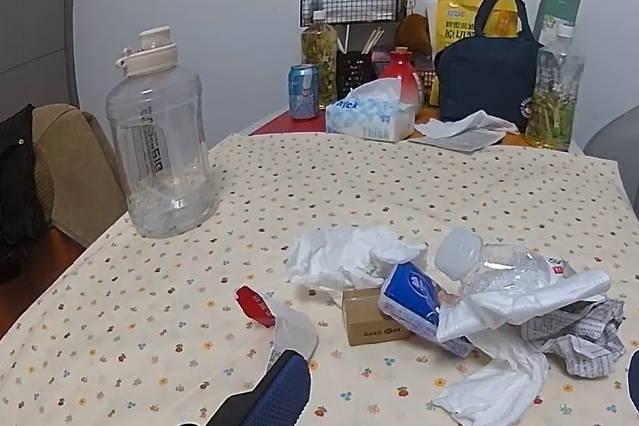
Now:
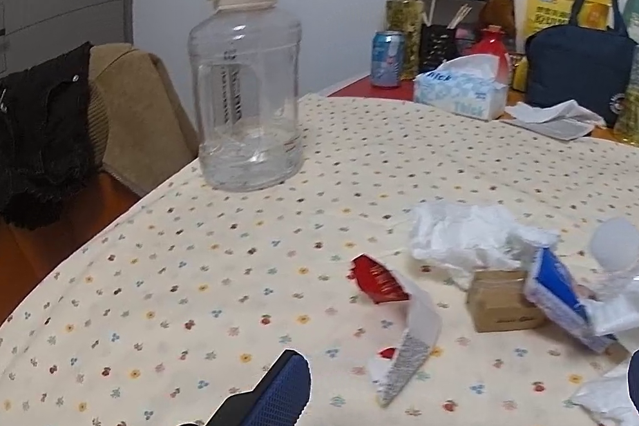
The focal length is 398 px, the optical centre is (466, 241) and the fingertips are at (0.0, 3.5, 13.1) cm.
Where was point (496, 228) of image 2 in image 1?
[375, 248]
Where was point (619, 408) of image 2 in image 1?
[471, 408]
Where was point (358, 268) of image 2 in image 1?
[241, 298]
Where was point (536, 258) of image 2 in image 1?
[390, 274]
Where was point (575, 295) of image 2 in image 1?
[435, 304]
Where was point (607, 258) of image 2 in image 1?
[448, 267]
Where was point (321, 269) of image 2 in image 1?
[224, 301]
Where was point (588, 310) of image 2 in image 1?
[439, 318]
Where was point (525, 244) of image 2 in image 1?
[383, 262]
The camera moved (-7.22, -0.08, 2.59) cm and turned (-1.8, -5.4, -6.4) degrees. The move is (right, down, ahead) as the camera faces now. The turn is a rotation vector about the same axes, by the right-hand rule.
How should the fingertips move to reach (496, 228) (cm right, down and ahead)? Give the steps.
Same point in image 1: (375, 248)
Lens distortion: small
With the camera's turn undone = (375, 248) rotated by (1.8, 5.4, 6.4) degrees = (414, 228)
Shift in x = 414 - 496 = -82 px
Pixels from centre = 414 - 466 = -52 px
Depth = (focal length * move right - pixels from centre * move ahead) / shift = (398 * (-7.22) - (-52) * 2.59) / (-82) = (-2873.56 - (-134.68)) / (-82) = -2738.88 / (-82) = 33.4 cm
Right of the camera = (x - centre x) * depth / focal length = (496 - 466) * 33.4 / 398 = 2.5 cm
Down from the camera = (y - centre y) * depth / focal length = (228 - 241) * 33.4 / 398 = -1.1 cm
Offset = (right, down, depth) - fingertips = (2.5, -1.1, 33.4) - (0.0, 3.5, 13.1) = (2.5, -4.6, 20.3) cm
Between the fingers? no
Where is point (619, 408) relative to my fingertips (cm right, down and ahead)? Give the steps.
Same point in image 1: (471, 408)
Lens distortion: too large to triangulate
Depth ≈ 19.7 cm
Right of the camera ≈ 8.6 cm
Down from the camera ≈ 9.4 cm
Offset = (right, down, depth) - fingertips = (8.6, 9.4, 19.7) - (0.0, 3.5, 13.1) = (8.6, 5.9, 6.6) cm
Between the fingers? no
